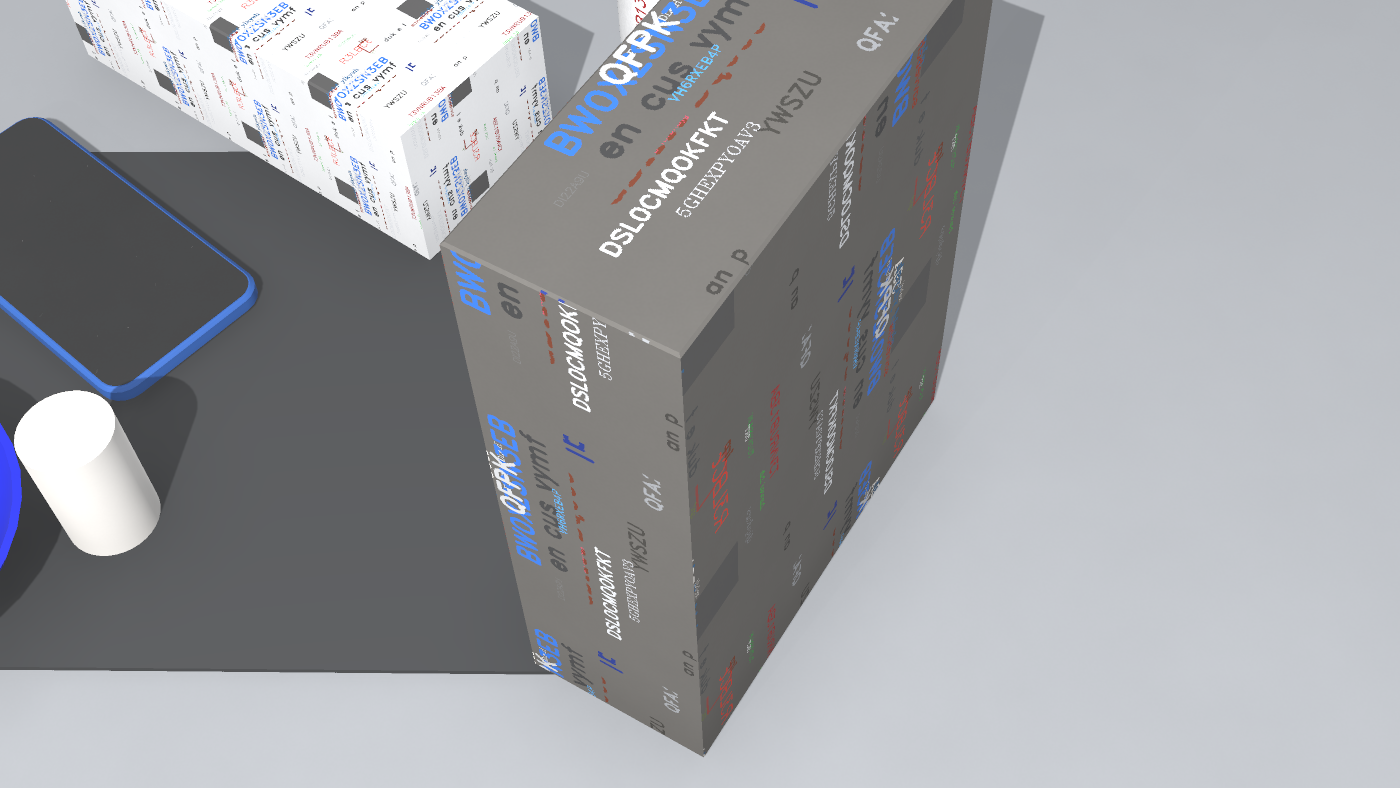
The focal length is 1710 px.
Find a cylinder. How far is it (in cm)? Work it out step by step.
Location: (88, 472)
Edge pixels: (45, 399), (133, 547)
Size in the image = √((133 - 45)² + (547 - 399)²) = 172 px
True size ≈ 6.0 cm
Distance from the camera = focal length × true size / size in the image = 1710 × 6.0 / 172 = 59.7 cm
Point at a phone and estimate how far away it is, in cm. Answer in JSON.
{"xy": [105, 265], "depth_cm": 65.9}
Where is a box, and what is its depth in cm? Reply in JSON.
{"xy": [713, 328], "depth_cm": 38.1}
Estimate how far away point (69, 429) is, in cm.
55.9
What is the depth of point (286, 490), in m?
0.606
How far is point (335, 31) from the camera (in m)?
0.642
